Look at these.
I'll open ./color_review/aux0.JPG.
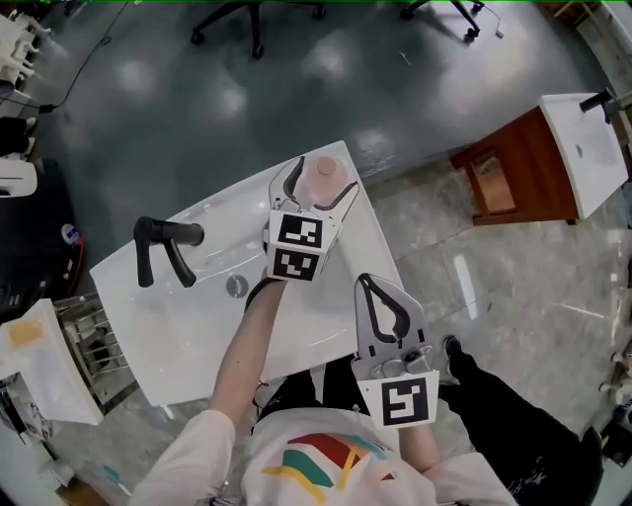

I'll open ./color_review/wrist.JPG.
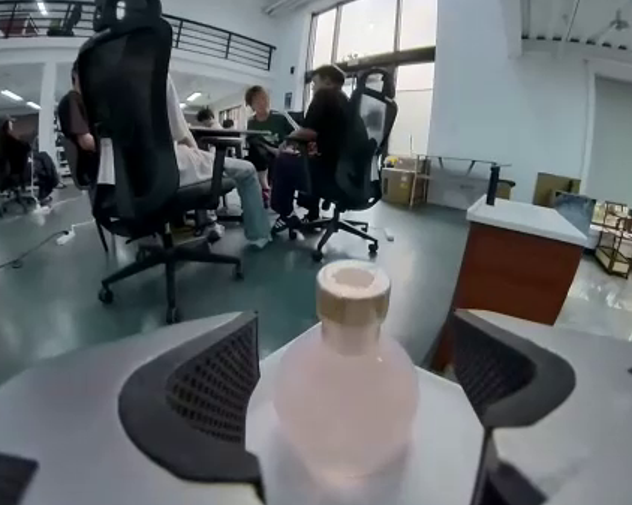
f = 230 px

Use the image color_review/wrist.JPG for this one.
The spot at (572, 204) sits 1.45 m from the camera.
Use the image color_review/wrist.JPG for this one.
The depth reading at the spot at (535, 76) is 1.51 m.
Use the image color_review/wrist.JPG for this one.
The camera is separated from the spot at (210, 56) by 3.84 m.
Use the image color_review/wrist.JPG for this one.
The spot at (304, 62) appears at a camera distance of 4.41 m.
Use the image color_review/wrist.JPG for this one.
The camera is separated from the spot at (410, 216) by 2.38 m.
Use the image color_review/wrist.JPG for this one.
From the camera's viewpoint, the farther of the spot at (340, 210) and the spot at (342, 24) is the spot at (342, 24).
